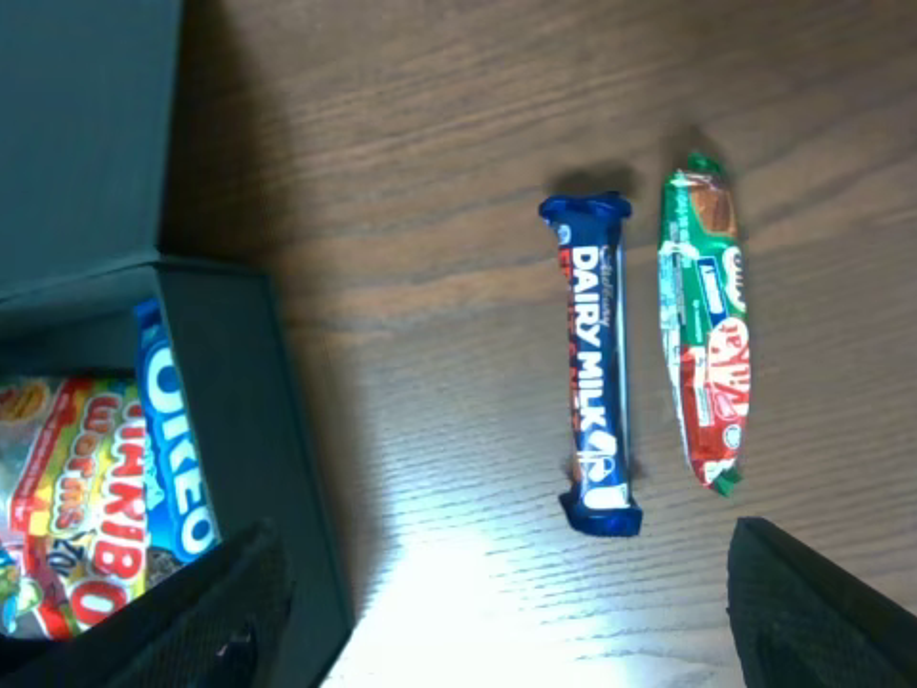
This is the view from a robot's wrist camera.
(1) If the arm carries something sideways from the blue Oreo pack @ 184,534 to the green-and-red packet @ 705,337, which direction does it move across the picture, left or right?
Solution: right
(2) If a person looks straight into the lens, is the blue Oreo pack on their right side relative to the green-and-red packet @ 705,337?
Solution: yes
